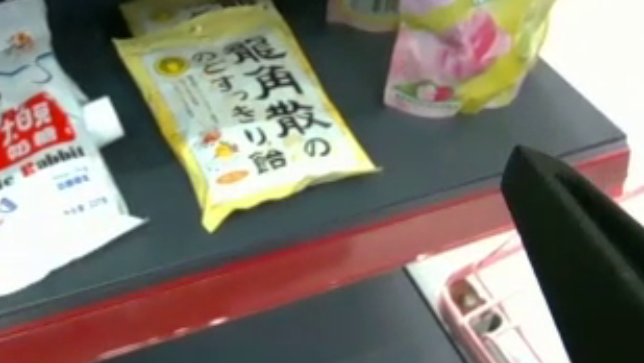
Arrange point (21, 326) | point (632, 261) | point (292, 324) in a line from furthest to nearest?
point (292, 324)
point (21, 326)
point (632, 261)

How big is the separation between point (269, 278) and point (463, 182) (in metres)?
0.157

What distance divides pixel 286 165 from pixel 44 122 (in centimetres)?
16.2

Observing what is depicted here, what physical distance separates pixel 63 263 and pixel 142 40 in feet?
0.677

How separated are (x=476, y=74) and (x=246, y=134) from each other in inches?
6.92

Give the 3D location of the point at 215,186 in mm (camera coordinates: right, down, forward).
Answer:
(-69, 4, 439)

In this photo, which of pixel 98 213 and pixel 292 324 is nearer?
pixel 98 213

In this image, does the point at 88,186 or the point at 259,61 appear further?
the point at 259,61

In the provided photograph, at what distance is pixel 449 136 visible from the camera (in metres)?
0.538

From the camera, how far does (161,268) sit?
1.356 ft

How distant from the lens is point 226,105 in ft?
1.574

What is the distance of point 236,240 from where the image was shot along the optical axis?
436mm

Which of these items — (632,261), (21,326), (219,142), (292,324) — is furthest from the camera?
(292,324)

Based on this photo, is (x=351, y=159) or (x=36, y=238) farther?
(x=351, y=159)

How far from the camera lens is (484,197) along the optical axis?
1.692 feet

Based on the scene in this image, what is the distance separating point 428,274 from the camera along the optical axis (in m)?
0.898

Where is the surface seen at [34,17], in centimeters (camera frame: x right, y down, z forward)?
(-20.9, -12.0, 47.4)

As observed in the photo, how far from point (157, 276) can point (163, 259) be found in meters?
0.011

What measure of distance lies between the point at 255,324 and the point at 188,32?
413 mm

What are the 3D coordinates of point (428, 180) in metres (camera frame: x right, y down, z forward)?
(0.072, 0.000, 0.505)

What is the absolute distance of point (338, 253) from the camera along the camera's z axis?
0.474m

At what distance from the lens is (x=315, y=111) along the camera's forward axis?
502 millimetres

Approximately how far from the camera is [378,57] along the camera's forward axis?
587 mm
